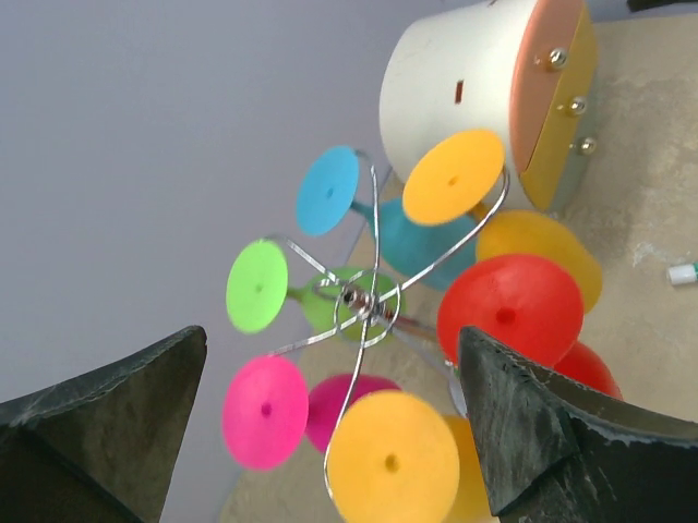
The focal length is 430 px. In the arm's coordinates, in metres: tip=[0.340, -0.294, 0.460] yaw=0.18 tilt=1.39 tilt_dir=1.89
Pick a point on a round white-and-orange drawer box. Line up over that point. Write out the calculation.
Round white-and-orange drawer box: pixel (503, 65)
Spot straight below the gripper: (580, 448)
Gap right in the image ≈ 0.058 m (as if seen from straight overhead; perspective puts the point's pixel left of the landing spot)
Gap up in the image ≈ 0.307 m
Image right, in the arm's axes = (cos(yaw), sin(yaw)) = (cos(0.18), sin(0.18)) = (0.984, 0.179)
Image up, in the arm's axes = (-sin(yaw), cos(yaw)) = (-0.179, 0.984)
Move = gap right · image right + gap up · image up = 0.058 · (0.984, 0.179) + 0.307 · (-0.179, 0.984) = (0.002, 0.312) m
Target = tip + move = (0.340, -0.294) + (0.002, 0.312) = (0.342, 0.018) m
Distance to move = √(0.002² + 0.312²) = 0.312 m
Lined up before moving (within 0.02 m)? 0.312 ≥ 0.02, so no
